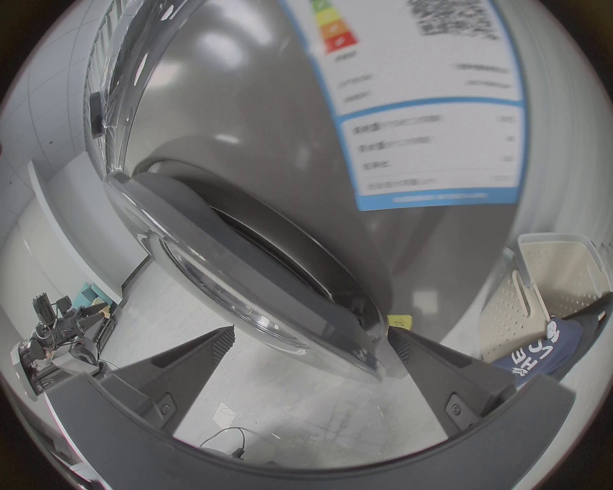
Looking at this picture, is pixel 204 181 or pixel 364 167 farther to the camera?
pixel 204 181

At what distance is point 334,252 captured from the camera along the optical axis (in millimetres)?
94

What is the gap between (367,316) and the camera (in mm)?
132

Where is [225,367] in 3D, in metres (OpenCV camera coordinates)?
(-0.381, 0.572, 0.618)

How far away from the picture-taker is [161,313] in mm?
1129

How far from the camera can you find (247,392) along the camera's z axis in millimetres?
506

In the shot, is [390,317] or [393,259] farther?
[390,317]

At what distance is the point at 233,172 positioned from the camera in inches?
3.13

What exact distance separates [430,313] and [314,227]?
106mm

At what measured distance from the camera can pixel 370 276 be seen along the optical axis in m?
0.097

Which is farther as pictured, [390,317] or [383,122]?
[390,317]

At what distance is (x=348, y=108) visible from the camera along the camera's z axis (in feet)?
0.142

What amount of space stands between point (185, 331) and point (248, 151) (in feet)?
4.237

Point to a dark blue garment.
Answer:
(543,360)

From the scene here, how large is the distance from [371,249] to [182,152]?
12.6 centimetres

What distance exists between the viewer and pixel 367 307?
4.84 inches

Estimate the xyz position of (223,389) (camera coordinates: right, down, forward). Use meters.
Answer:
(-0.366, 0.629, 0.536)

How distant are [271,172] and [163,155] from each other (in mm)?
95
